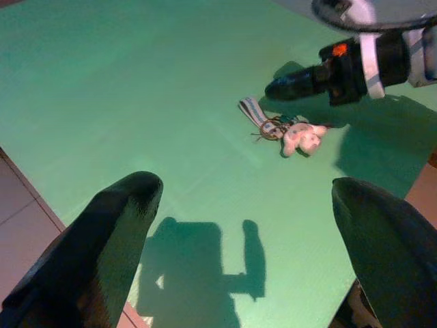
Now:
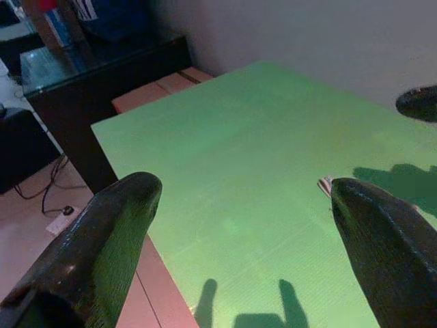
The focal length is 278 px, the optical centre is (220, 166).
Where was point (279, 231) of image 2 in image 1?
[199, 164]
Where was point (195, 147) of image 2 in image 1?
[87, 69]
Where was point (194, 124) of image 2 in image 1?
[82, 38]
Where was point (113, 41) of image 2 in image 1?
out of view
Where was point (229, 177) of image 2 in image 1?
[135, 105]
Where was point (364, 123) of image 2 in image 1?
[284, 36]
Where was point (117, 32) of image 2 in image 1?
out of view
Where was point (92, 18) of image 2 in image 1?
out of view
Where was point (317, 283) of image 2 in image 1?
[244, 215]
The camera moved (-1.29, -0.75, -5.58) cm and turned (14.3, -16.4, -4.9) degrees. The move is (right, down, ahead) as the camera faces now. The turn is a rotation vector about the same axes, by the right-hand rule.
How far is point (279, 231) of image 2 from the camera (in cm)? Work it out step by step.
Match in image 1: (199, 164)
Lens distortion: small
With the camera's turn undone = (199, 164) rotated by (-14.3, 16.4, 4.9) degrees = (278, 237)
Parallax in y = 237 - 231 = 6 px, too small to triangulate
Depth by eye ~ 33.2 cm
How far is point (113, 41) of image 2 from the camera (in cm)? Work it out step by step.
Match in image 1: out of view, so can't triangulate
Depth by eye ~ 96.1 cm
